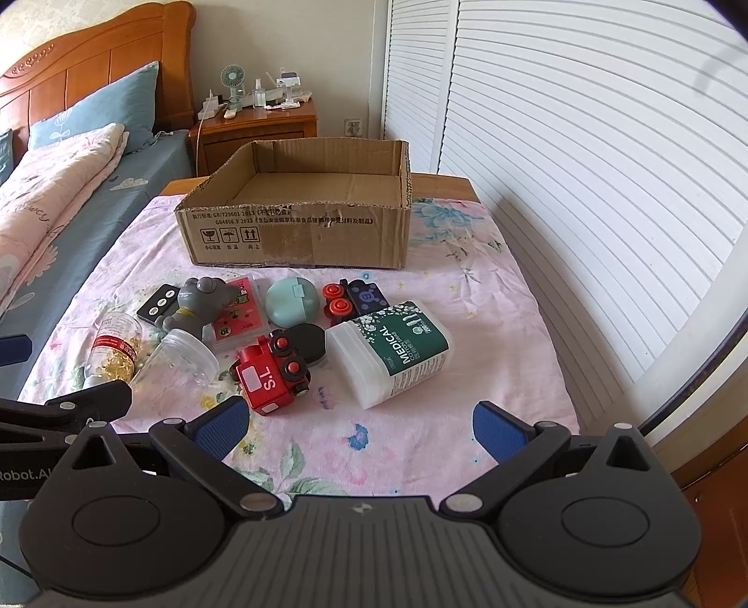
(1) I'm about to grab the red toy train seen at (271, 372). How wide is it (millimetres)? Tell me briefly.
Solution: 48mm, roughly.
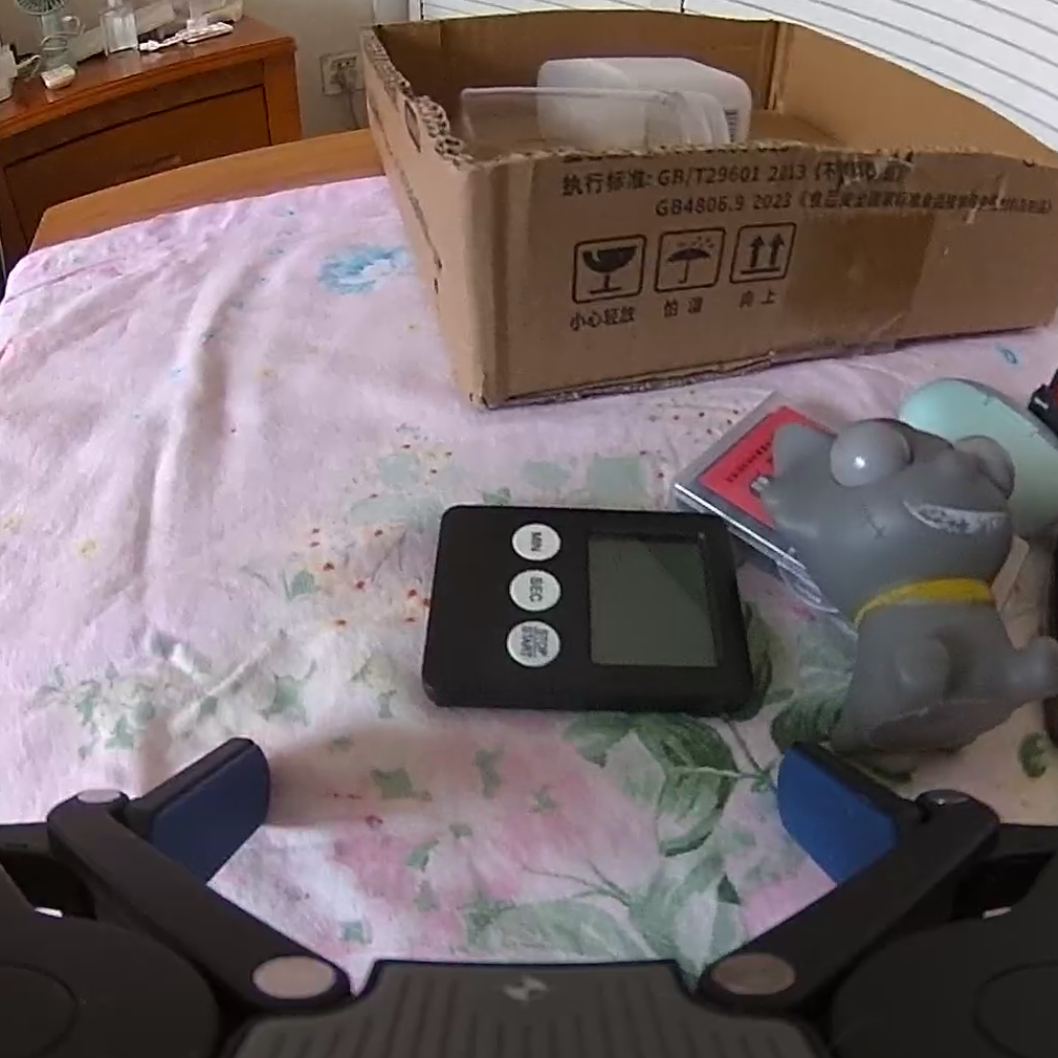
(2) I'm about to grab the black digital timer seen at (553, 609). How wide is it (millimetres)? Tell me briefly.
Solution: 68mm, roughly.
